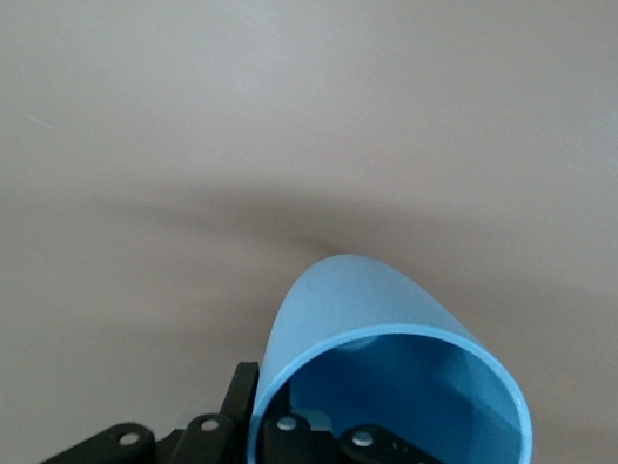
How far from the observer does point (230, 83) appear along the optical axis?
283 mm

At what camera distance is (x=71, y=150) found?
28.8 cm

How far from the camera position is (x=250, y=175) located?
30.0 cm

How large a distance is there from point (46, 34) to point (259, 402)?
0.264 meters

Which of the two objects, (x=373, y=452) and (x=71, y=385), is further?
(x=71, y=385)

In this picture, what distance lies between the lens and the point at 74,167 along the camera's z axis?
291 millimetres

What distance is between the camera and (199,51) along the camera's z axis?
27.6 cm

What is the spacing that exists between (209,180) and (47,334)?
167 mm

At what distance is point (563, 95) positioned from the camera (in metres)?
0.297

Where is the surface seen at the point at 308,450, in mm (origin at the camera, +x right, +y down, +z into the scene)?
(0, 51, 107)

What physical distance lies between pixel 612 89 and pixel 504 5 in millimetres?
91

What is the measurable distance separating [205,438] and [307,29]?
0.241 metres

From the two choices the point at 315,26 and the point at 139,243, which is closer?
the point at 315,26

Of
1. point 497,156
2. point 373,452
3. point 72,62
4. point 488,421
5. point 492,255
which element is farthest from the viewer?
point 492,255

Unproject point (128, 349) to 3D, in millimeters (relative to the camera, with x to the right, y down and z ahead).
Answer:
(-133, 87, 331)

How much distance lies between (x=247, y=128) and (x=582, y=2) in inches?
8.70

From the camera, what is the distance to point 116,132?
28.7cm

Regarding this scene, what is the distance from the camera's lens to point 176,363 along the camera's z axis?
1.105ft

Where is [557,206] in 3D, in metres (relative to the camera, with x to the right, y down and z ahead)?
(0.171, -0.018, 0.319)

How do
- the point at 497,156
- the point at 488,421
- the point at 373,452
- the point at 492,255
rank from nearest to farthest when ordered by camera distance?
the point at 373,452
the point at 488,421
the point at 497,156
the point at 492,255

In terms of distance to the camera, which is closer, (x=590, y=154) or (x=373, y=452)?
(x=373, y=452)

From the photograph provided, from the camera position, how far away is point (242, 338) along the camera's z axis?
334mm

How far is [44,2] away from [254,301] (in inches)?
9.15
